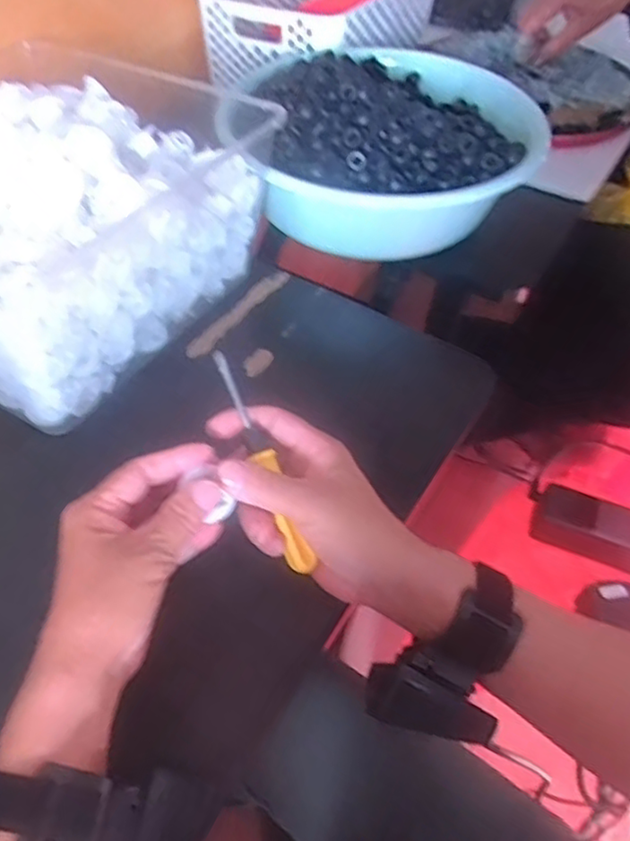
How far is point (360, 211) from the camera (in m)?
0.552
